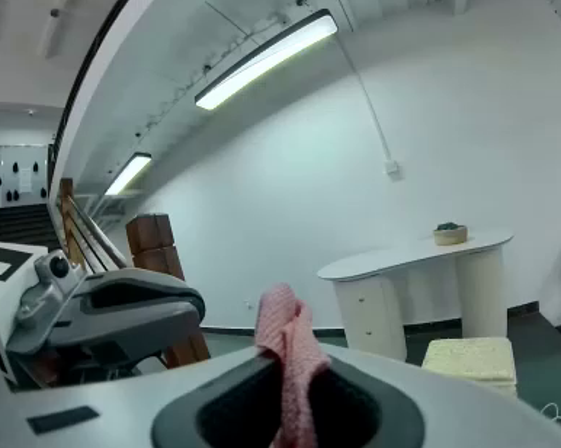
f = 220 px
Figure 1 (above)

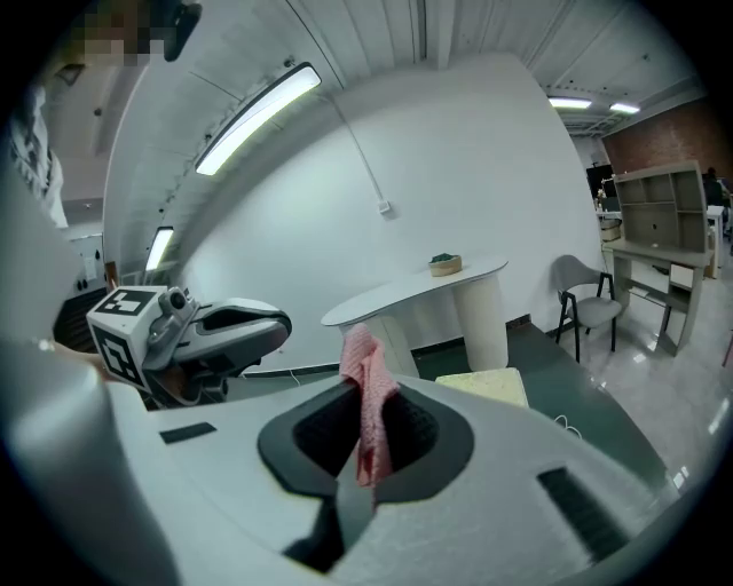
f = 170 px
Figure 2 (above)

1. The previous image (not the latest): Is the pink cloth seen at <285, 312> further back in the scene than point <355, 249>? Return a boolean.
false
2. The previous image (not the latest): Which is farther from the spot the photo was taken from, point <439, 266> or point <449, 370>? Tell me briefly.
My answer is point <439, 266>.
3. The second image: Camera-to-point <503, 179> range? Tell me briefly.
The depth is 3.3 feet.
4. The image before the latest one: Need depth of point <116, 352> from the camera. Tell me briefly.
Close to 0.4 feet.
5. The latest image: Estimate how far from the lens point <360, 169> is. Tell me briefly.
4.2 feet, roughly.
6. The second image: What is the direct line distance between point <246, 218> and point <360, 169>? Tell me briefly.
It comes to 4.5 feet.
